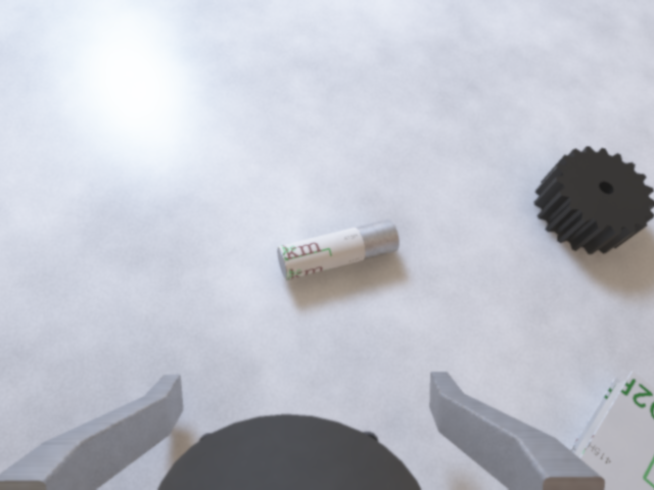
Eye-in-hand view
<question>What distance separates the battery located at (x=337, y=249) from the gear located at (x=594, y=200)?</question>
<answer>11.7cm</answer>
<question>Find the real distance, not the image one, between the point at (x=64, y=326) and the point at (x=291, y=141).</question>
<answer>12.7cm</answer>
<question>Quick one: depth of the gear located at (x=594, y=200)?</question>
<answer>22.9cm</answer>
